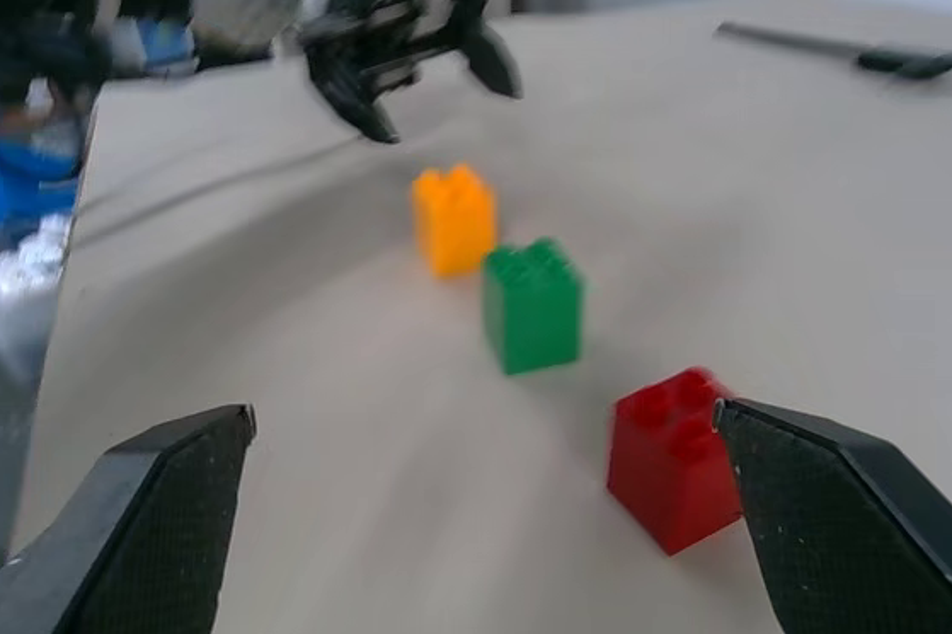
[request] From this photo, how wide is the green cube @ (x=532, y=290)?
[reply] 4.0 cm wide.
